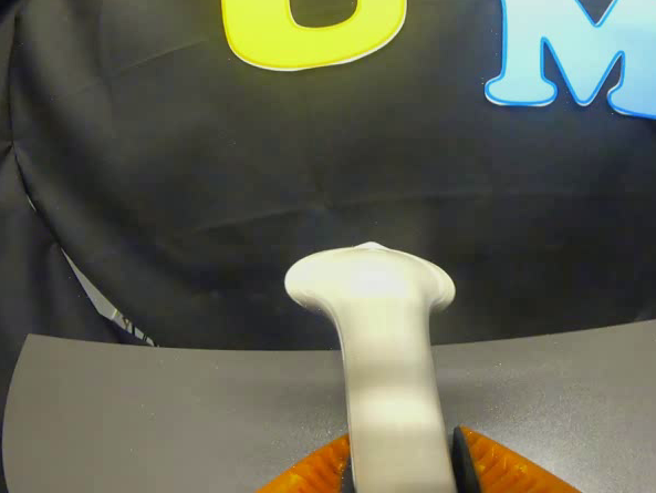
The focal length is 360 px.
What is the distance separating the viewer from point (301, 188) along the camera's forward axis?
636 mm

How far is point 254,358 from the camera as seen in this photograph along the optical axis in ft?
0.645

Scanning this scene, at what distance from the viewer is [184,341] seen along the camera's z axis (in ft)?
2.810

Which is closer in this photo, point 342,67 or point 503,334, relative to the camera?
point 342,67

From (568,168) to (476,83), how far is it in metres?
0.247

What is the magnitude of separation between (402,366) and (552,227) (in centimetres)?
64.7

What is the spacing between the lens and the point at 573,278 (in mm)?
695

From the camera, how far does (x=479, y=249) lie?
0.677 meters

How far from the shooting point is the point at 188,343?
86.3 cm

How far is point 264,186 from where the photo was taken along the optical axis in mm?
631

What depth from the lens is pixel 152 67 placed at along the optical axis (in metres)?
0.469

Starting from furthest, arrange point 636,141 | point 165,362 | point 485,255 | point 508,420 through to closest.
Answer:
point 485,255
point 636,141
point 165,362
point 508,420

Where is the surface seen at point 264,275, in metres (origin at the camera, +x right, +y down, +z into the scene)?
(-0.130, 0.064, 0.734)

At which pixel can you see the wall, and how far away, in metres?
[360,183], 0.629 metres

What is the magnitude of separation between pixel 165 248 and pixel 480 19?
716mm

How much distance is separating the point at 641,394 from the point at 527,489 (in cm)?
11.8

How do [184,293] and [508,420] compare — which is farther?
[184,293]

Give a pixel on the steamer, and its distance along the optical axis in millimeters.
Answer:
[391,427], 112 millimeters

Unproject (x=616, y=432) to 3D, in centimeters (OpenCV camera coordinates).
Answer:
(13.7, 10.4, 11.2)
